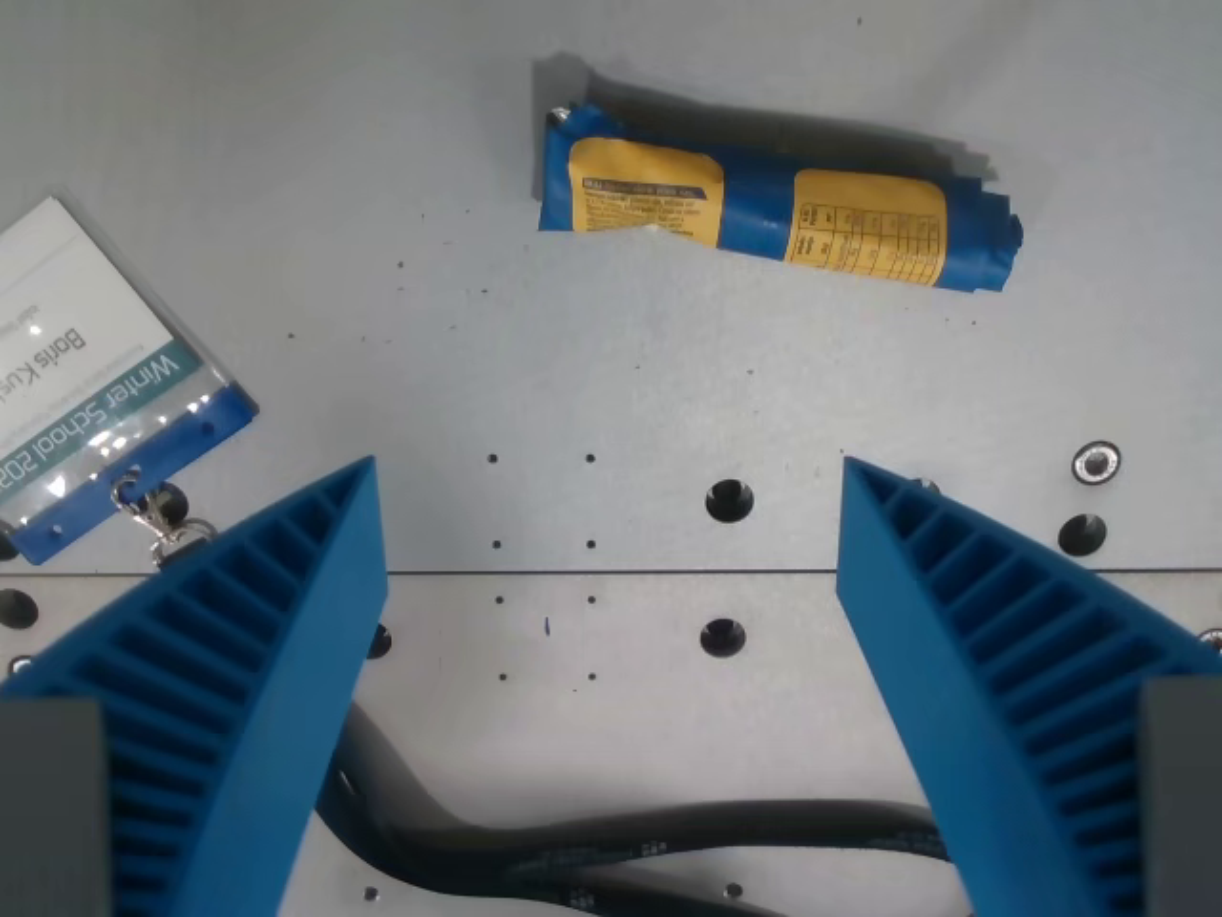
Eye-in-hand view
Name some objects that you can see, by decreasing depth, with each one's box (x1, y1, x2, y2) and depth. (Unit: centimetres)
- black cable: [315, 760, 947, 917], 50.5 cm
- blue cylindrical package: [540, 105, 1022, 292], 35.3 cm

